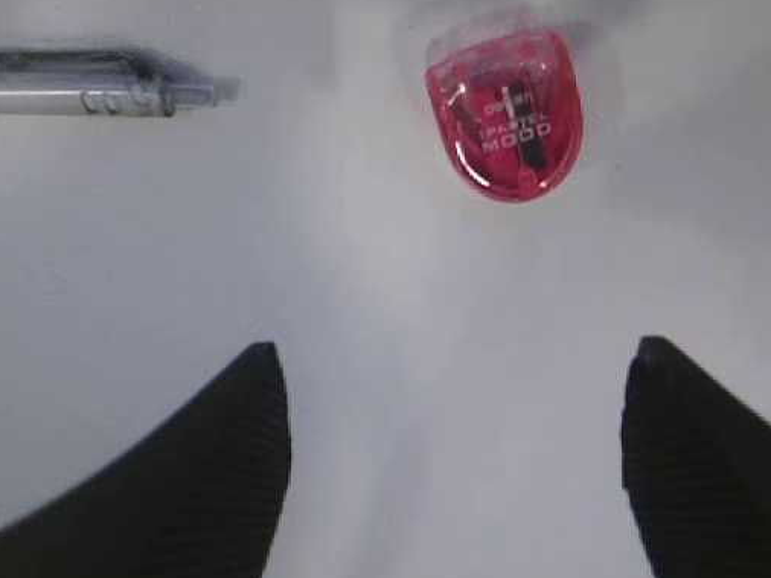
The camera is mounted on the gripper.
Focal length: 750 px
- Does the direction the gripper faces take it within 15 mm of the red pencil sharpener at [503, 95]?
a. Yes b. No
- b
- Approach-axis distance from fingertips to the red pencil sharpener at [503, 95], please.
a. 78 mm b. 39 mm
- a
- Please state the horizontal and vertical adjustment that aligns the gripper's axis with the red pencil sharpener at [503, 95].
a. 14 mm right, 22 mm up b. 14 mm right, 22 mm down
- a
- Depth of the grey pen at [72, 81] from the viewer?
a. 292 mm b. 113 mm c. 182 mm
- c
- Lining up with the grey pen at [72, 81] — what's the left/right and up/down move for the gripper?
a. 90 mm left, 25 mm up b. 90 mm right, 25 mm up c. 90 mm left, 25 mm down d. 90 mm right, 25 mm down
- a
